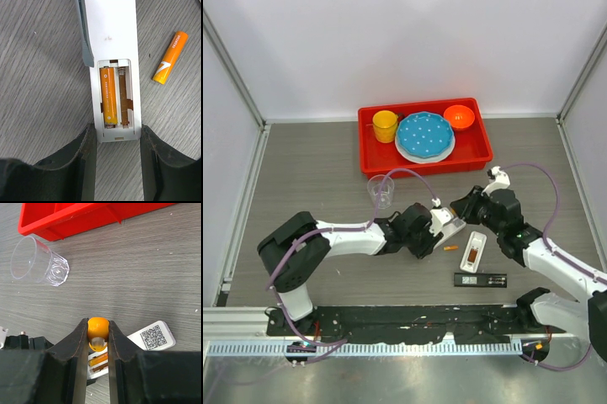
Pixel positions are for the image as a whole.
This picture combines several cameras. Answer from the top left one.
**Is the gripper lined up with the loose orange battery at column 170, row 58 to within 3.2cm?
[1] No
[2] Yes**
[1]

**Would the loose orange battery at column 170, row 58 remain out ahead of the end effector after it moves 2.5cm forward?
[1] No
[2] Yes**
[2]

